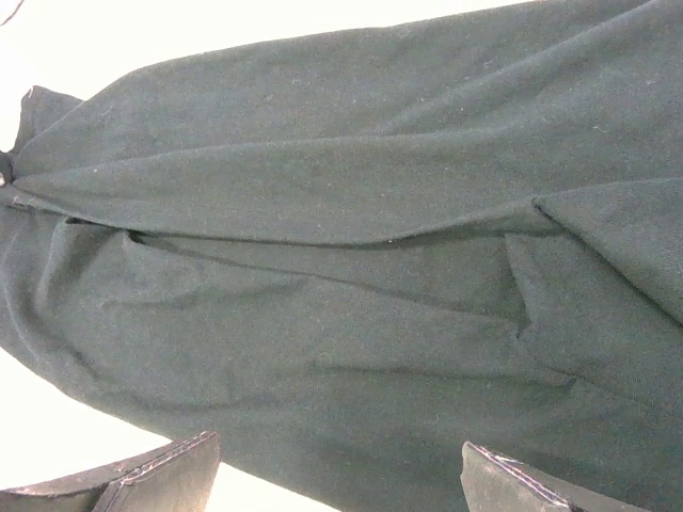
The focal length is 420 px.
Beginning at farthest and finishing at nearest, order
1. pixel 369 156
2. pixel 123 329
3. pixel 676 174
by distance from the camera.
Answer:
pixel 123 329 > pixel 369 156 > pixel 676 174

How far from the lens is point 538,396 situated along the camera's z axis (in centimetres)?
15.7

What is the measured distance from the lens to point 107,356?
0.25 meters

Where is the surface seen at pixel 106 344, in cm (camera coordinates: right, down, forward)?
(-13.9, 5.3, 24.9)

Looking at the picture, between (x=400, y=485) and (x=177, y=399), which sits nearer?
(x=400, y=485)

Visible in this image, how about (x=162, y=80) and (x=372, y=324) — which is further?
(x=162, y=80)

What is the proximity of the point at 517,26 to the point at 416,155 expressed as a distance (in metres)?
0.07

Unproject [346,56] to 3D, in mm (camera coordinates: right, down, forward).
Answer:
(4, -105, 222)

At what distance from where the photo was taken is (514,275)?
0.17m

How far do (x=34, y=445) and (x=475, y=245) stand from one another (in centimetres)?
30.5

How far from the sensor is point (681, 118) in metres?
0.16

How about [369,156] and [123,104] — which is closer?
[369,156]

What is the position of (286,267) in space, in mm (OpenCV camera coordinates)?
(-27, 6, 215)

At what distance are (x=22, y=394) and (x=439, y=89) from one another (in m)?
0.33

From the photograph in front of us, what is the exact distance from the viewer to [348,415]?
0.19m

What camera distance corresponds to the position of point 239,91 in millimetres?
245

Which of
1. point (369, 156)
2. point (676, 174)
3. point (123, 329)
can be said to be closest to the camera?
point (676, 174)

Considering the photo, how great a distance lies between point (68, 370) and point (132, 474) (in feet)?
0.69

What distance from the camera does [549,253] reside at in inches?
6.53

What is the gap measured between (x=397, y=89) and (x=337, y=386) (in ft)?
0.48

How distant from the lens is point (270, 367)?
0.671 feet

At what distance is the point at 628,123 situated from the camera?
16.4 cm

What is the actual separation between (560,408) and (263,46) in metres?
0.24
